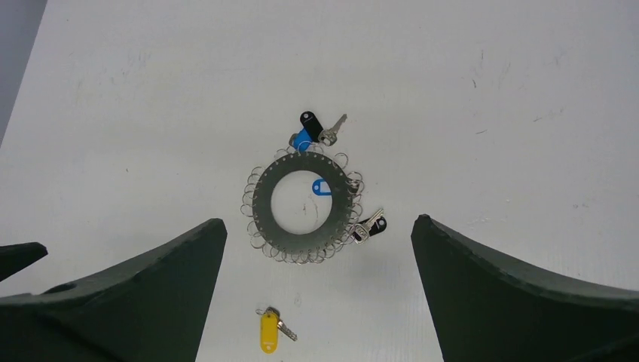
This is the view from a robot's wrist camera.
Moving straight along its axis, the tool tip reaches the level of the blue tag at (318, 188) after 19.4 cm.
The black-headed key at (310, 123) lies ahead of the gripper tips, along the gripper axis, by 27.3 cm.
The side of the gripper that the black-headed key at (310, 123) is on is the left.
